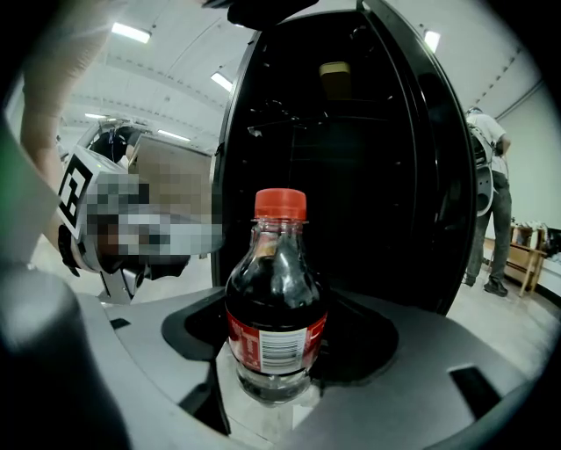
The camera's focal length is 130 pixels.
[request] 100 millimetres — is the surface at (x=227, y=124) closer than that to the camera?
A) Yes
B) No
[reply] B
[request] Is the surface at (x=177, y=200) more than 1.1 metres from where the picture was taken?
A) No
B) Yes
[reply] A
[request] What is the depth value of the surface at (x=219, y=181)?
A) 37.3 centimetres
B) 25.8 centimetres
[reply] B
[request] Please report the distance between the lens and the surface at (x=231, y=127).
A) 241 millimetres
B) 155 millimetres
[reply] A
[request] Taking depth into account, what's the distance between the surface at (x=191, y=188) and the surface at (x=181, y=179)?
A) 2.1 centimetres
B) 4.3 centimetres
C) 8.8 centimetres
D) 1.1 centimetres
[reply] C
